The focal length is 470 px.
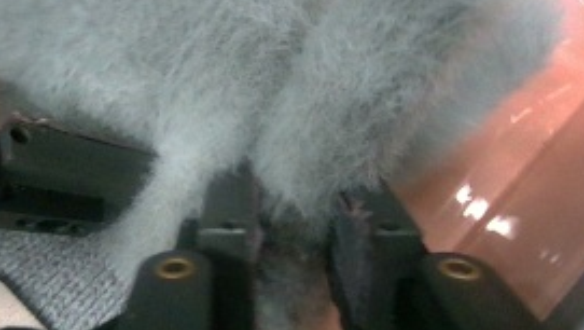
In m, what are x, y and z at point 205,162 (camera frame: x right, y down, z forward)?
(-0.017, 0.000, 0.091)

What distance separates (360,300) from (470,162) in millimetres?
99

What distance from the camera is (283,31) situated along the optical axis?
0.090m

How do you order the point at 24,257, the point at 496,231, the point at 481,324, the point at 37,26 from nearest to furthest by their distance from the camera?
the point at 481,324 < the point at 37,26 < the point at 24,257 < the point at 496,231

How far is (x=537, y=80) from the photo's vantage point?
0.555 feet

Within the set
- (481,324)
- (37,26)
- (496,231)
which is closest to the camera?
(481,324)

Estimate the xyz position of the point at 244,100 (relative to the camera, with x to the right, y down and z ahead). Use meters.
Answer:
(-0.009, -0.013, 0.091)

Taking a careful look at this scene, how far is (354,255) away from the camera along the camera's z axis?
0.079 metres

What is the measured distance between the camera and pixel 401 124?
91mm

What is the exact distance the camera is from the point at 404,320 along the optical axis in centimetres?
7.3

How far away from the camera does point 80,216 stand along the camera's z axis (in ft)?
0.241

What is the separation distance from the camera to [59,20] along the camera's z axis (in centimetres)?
8.1

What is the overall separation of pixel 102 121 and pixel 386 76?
0.054m

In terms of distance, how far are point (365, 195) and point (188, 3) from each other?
50 mm

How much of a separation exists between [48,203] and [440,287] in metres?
0.059

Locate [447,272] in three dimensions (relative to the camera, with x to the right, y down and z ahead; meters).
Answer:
(0.022, 0.015, 0.068)

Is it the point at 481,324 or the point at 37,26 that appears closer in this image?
the point at 481,324

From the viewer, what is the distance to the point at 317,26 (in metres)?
0.090

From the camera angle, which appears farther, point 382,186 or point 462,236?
point 462,236

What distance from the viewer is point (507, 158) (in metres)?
0.161

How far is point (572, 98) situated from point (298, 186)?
121 mm

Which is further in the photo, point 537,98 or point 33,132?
point 537,98

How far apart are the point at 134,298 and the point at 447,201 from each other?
12.2 centimetres
